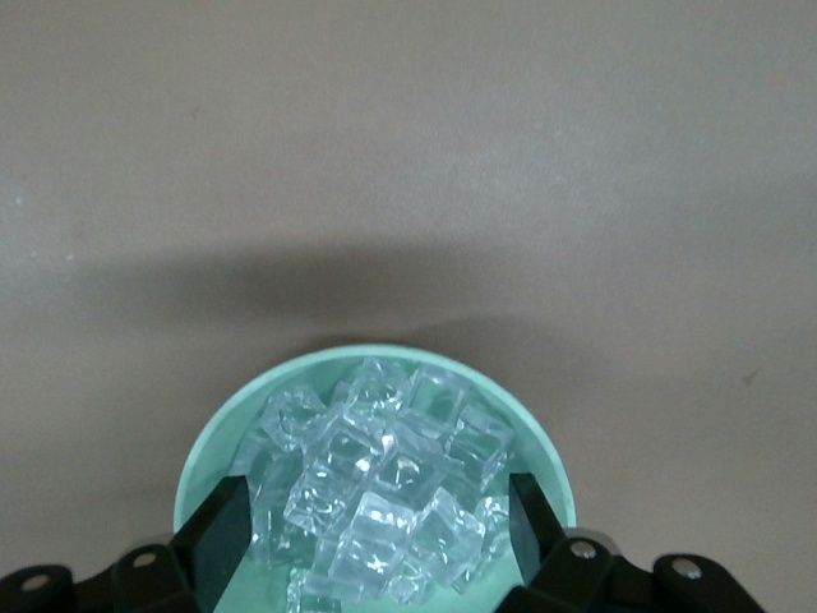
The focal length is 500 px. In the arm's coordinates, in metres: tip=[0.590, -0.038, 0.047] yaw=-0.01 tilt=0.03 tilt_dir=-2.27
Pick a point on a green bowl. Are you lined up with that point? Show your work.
Green bowl: at (257, 588)
Going straight down, the gripper lands at: (383, 456)
Error right in the image ≈ -0.049 m
Error up in the image ≈ -0.049 m
Image right, in the arm's axes = (cos(yaw), sin(yaw)) = (cos(-0.01), sin(-0.01)) = (1.000, -0.010)
Image up, in the arm's axes = (-sin(yaw), cos(yaw)) = (0.010, 1.000)
Move = error right * image right + error up * image up = -0.049 * (1.000, -0.010) + (-0.049) * (0.010, 1.000) = (-0.049, -0.049) m
New position = tip + move = (0.590, -0.038) + (-0.049, -0.049) = (0.541, -0.087) m
Distance to move = sqrt((-0.049)^2 + (-0.049)^2) = 0.069 m
Lined up (within 0.02 m)? 0.069 >= 0.02, so no
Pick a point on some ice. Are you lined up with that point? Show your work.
Ice: at (447, 535)
Going straight down, the gripper lands at: (383, 456)
Error right in the image ≈ 0.024 m
Error up in the image ≈ -0.034 m
Image right, in the arm's axes = (cos(yaw), sin(yaw)) = (cos(-0.01), sin(-0.01)) = (1.000, -0.010)
Image up, in the arm's axes = (-sin(yaw), cos(yaw)) = (0.010, 1.000)
Move = error right * image right + error up * image up = 0.024 * (1.000, -0.010) + (-0.034) * (0.010, 1.000) = (0.024, -0.034) m
New position = tip + move = (0.590, -0.038) + (0.024, -0.034) = (0.614, -0.072) m
Distance to move = sqrt(0.024^2 + (-0.034)^2) = 0.042 m
Lined up (within 0.02 m)? 0.042 >= 0.02, so no
